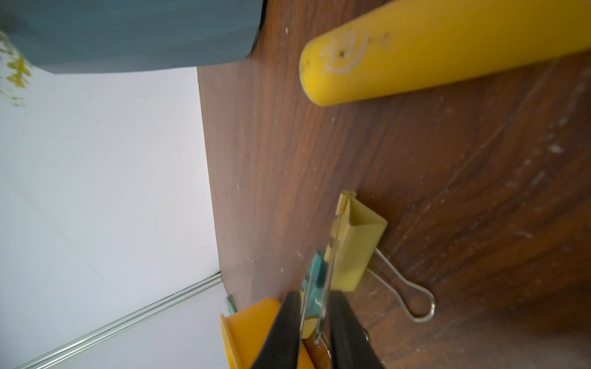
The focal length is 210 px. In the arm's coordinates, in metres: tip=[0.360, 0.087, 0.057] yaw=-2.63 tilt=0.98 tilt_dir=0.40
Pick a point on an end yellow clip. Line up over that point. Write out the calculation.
End yellow clip: at (358, 246)
Spot straight below the gripper: (349, 277)
Error right in the image ≈ 0.003 m
Error up in the image ≈ 0.019 m
Image right, in the arm's axes = (cos(yaw), sin(yaw)) = (cos(-2.63), sin(-2.63)) = (-0.872, -0.490)
Image up, in the arm's axes = (-sin(yaw), cos(yaw)) = (0.490, -0.872)
Move = error right · image right + error up · image up = 0.003 · (-0.872, -0.490) + 0.019 · (0.490, -0.872) = (0.007, -0.018) m
New position = tip + move = (0.360, 0.087) + (0.007, -0.018) = (0.367, 0.069) m
Length of the move = √(0.007² + (-0.018)²) = 0.019 m
Lined up to begin with (within 0.02 m)? 0.019 < 0.02, so yes
